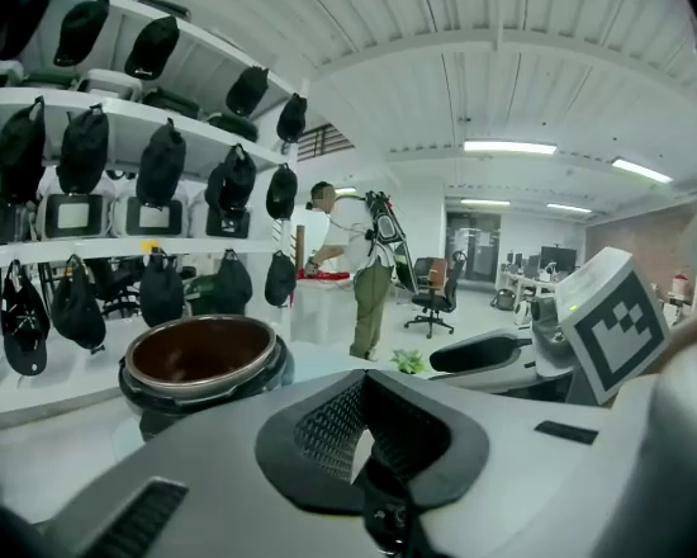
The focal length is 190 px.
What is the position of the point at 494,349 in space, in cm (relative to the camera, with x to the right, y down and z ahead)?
(14.9, 7.4, 15.9)

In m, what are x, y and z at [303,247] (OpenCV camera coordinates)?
(-1.029, -0.704, 4.294)

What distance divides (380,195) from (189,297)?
1.277 meters

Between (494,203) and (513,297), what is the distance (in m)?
2.260

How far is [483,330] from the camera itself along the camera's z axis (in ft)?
7.818

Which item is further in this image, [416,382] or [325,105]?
[325,105]

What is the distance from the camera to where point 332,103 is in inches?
70.28

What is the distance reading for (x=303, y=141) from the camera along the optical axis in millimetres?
4124

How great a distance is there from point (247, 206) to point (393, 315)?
2.680 meters

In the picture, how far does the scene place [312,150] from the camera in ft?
13.106

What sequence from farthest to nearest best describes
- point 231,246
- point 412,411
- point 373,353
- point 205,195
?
point 373,353
point 231,246
point 205,195
point 412,411

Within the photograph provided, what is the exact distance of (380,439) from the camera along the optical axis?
0.083m

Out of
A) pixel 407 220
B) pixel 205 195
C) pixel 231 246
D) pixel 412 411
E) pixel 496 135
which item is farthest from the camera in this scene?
pixel 407 220

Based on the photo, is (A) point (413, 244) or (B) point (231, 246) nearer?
(B) point (231, 246)

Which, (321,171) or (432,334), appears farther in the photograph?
(321,171)

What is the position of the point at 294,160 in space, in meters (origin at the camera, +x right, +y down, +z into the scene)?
(-0.287, -0.611, 0.885)

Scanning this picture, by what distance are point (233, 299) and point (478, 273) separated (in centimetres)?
553.7

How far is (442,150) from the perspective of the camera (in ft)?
8.497

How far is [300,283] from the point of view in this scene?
149.4 centimetres

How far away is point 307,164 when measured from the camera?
414.6 centimetres

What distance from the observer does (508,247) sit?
408.0 cm

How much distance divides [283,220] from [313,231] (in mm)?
3695

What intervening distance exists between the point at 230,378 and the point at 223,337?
0.190m
